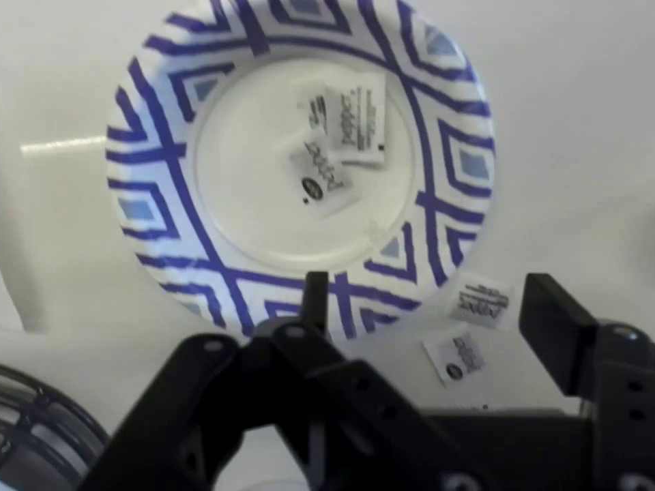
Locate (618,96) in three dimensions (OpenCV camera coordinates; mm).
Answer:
(129, -66, 221)

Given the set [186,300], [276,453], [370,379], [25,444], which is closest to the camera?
[370,379]

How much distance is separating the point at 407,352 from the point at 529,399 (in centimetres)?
7.9

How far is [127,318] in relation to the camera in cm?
25.4

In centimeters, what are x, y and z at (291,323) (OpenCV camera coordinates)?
(-0.9, 1.9, 12.4)

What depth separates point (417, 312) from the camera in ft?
0.847

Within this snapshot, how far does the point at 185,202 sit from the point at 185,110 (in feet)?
0.129

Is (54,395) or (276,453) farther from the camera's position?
(276,453)

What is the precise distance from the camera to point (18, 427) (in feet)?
0.814

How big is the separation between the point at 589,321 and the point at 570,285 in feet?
0.457

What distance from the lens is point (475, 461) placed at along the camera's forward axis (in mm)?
76

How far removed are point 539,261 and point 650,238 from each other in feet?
0.182

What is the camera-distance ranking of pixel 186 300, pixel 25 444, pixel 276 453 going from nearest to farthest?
pixel 186 300 → pixel 25 444 → pixel 276 453

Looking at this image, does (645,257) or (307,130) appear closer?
(307,130)

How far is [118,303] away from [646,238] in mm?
264

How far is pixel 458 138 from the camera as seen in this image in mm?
195

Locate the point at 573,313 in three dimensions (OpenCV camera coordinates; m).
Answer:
(0.066, 0.018, 0.133)

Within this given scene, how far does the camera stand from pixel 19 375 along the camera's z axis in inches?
10.28

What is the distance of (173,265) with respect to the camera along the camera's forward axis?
208 mm

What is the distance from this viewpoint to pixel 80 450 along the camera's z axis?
0.861 feet

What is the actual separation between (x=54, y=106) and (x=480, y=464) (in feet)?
0.716

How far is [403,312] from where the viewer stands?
216mm

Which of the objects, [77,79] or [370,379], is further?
[77,79]
